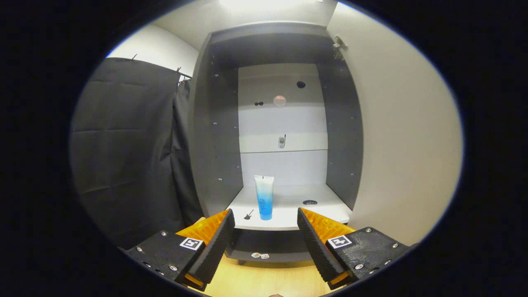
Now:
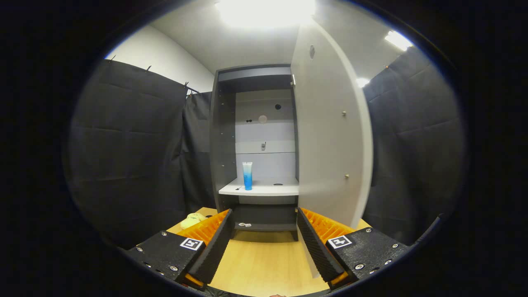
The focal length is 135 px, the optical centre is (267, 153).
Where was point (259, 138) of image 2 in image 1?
[275, 129]
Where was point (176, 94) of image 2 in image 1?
[165, 81]
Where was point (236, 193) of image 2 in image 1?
[248, 227]
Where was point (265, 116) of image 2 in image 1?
[283, 98]
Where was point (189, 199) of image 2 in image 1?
[186, 205]
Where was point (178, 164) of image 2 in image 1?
[169, 165]
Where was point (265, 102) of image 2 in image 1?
[281, 78]
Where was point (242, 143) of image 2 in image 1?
[250, 137]
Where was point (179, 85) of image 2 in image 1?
[170, 71]
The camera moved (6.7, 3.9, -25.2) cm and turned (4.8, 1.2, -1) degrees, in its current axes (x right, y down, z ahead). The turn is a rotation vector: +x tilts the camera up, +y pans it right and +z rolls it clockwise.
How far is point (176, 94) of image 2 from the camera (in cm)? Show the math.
In image 1: (165, 81)
Lens distortion: too large to triangulate
Depth by eye ≈ 100.3 cm
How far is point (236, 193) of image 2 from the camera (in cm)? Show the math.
In image 1: (248, 227)
Lens distortion: too large to triangulate
Depth by eye ≈ 50.2 cm
